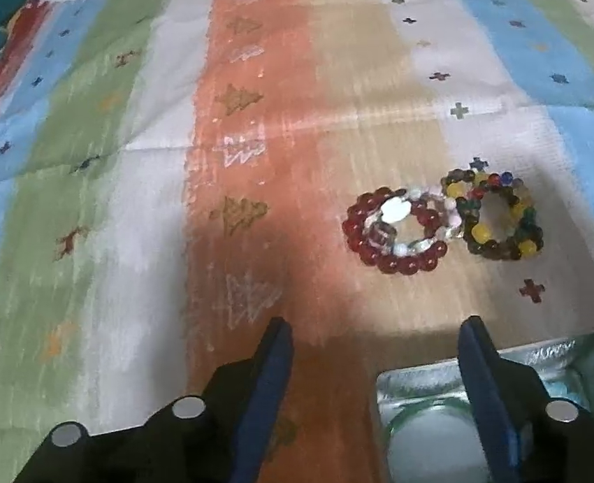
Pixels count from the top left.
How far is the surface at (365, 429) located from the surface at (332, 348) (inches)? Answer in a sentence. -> Going straight from the surface at (365, 429) to the surface at (332, 348) covers 2.1 in.
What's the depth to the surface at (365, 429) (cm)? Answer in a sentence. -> The surface at (365, 429) appears at a camera distance of 22.1 cm.
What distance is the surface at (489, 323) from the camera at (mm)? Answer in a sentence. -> The distance between the lens and the surface at (489, 323) is 250 mm.
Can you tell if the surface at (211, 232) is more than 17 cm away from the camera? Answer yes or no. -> Yes
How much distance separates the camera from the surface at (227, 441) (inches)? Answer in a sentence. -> Measured from the camera, the surface at (227, 441) is 3.0 in away.
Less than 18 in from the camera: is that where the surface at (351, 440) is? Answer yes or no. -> Yes
